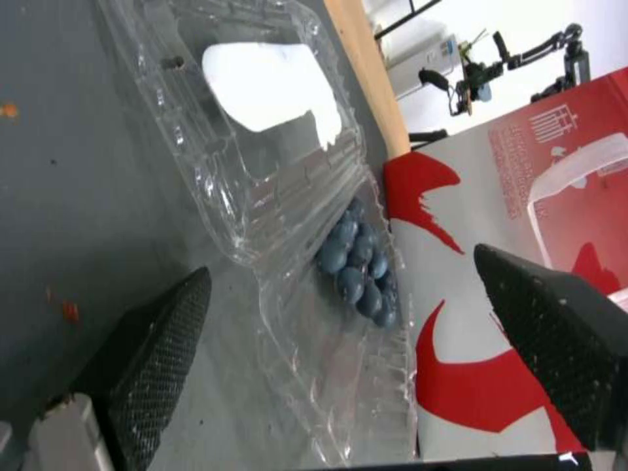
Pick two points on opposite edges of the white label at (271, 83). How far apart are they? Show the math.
True span ~ 5.9 cm
Edges: (270, 128), (272, 44)
Span in the image = sqrt((272 - 270)**2 + (128 - 44)**2) = 84 px
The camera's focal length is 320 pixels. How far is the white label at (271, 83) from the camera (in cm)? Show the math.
Distance from the camera = focal length * true span / span in the image = 320 * 5.9 / 84 = 22.5 cm
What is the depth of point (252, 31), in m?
0.216
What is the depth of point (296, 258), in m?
0.206
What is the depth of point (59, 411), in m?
0.065
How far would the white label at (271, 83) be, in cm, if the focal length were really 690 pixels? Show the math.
Distance from the camera = focal length * true span / span in the image = 690 * 5.9 / 84 = 48.5 cm
